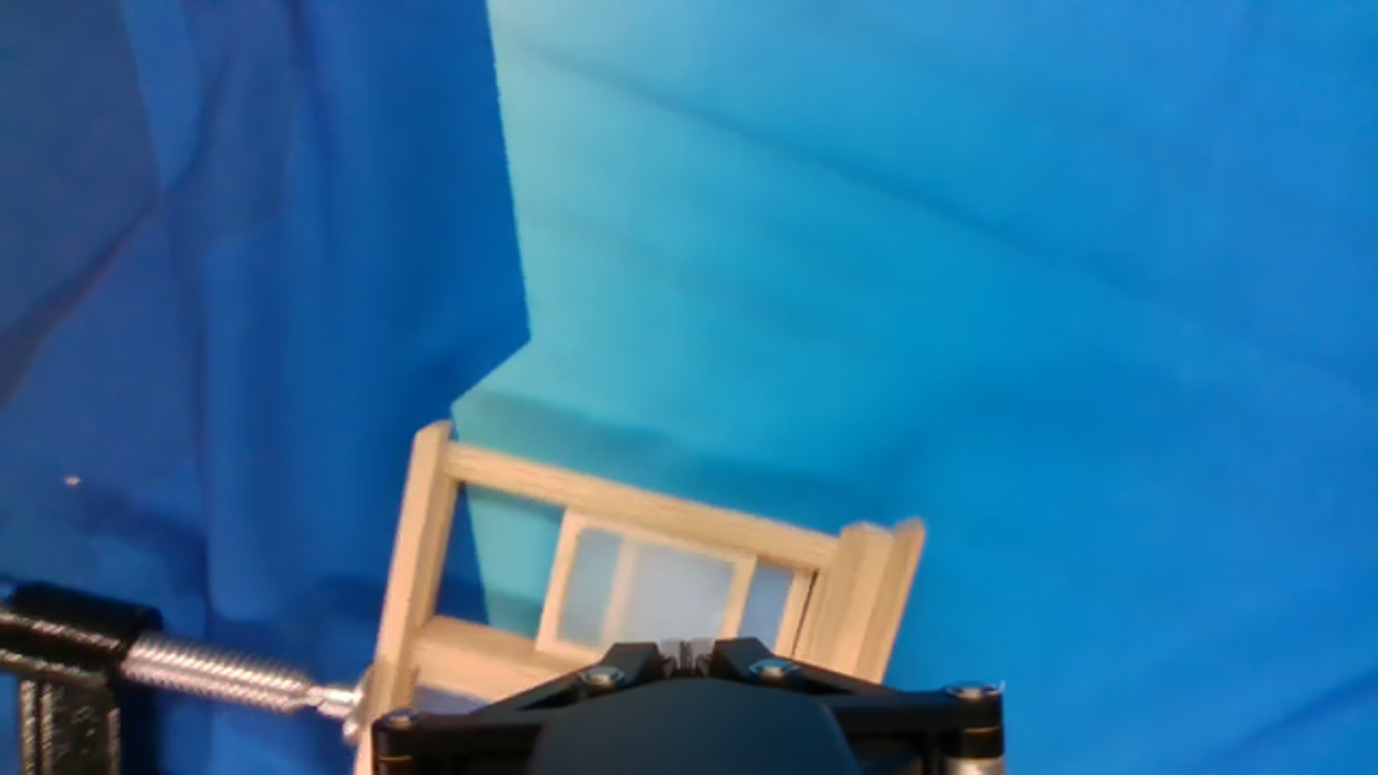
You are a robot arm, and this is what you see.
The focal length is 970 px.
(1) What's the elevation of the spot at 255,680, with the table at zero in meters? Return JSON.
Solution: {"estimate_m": 0.029}
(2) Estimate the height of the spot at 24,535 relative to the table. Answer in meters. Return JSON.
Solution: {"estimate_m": 0.000}
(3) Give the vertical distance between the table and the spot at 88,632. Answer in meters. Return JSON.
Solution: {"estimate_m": 0.034}
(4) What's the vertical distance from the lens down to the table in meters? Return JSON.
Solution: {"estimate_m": 0.279}
